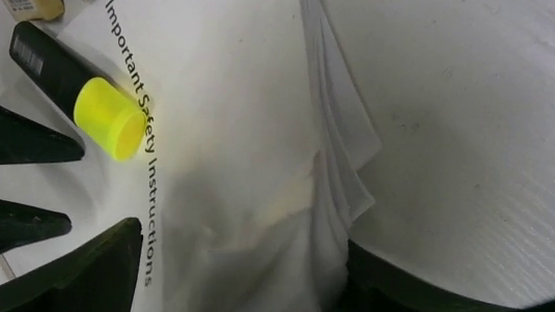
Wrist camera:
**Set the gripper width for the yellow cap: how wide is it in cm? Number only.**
2.5

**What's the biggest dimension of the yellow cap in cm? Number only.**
3.7

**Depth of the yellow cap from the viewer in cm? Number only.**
18.1

